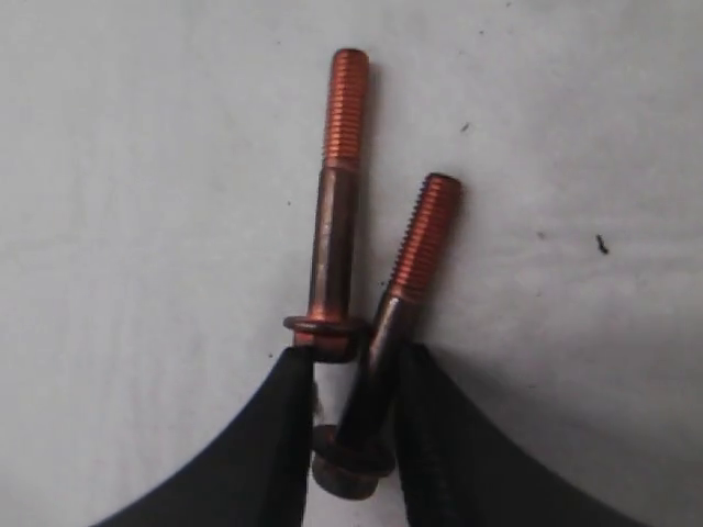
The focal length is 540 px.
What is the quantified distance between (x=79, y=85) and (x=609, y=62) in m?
0.15

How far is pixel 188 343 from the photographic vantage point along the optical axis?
0.472ft

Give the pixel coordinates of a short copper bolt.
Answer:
(403, 264)

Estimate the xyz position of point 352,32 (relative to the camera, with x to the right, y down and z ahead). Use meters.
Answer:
(-0.001, -0.050, 0.132)

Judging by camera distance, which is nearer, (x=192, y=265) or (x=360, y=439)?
(x=360, y=439)

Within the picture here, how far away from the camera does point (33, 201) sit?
169 millimetres

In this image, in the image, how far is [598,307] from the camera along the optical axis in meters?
0.11

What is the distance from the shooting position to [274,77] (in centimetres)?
14.0

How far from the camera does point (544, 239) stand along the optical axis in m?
0.11

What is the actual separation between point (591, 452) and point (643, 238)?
4.3cm

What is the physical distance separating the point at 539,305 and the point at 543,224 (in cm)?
1.7

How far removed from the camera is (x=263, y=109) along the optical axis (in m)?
0.14

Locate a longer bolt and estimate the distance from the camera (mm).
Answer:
[338,188], 121 mm

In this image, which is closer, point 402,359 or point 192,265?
point 402,359

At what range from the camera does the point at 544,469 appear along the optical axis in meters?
0.07

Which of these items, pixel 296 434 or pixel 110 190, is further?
pixel 110 190

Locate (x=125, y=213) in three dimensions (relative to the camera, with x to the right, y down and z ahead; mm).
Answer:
(-66, -7, 155)

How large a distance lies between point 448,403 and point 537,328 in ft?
0.10

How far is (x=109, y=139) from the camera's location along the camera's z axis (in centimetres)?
15.9
